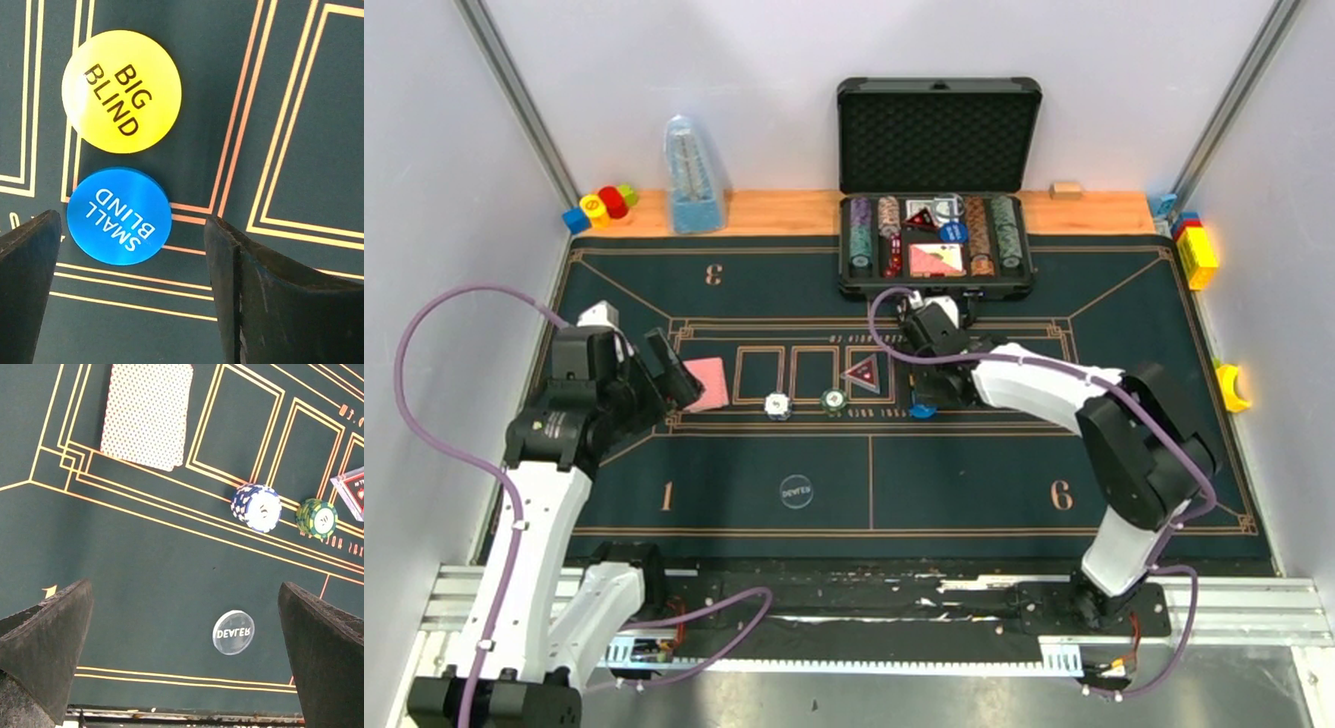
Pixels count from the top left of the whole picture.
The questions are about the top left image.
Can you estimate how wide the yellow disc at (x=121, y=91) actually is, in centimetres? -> It measures about 5.0 centimetres.
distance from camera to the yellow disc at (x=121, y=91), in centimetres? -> About 13.5 centimetres.
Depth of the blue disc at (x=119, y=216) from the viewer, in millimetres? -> Its depth is about 153 millimetres.
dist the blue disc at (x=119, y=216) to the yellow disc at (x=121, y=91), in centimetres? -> About 5.7 centimetres.
